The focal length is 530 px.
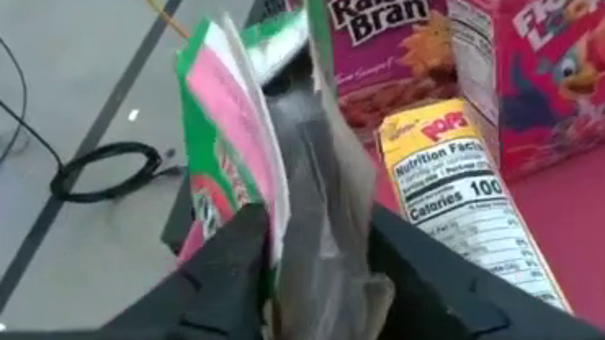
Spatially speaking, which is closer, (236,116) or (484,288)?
(484,288)

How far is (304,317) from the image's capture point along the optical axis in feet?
0.277

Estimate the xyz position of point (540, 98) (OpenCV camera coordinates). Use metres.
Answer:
(0.096, -0.029, 0.222)

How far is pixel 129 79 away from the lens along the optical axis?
69.33 inches

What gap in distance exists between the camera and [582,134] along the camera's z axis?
247 millimetres

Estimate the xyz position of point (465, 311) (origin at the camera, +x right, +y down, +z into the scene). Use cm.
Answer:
(1.9, 1.7, 6.6)

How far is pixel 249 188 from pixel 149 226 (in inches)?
53.92

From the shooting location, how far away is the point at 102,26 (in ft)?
6.558

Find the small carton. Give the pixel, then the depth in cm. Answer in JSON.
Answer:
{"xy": [229, 139], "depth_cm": 10.4}

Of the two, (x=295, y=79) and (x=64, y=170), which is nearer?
(x=295, y=79)

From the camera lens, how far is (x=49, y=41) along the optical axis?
205.6cm

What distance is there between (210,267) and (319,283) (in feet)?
0.062

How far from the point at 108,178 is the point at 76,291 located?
0.324 meters

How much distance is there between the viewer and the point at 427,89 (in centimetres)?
27.2

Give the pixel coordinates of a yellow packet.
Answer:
(453, 196)

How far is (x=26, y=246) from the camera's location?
58.87 inches

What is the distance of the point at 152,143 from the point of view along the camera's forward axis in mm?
1566

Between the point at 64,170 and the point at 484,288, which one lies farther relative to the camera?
the point at 64,170

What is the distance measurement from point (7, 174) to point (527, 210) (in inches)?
70.94
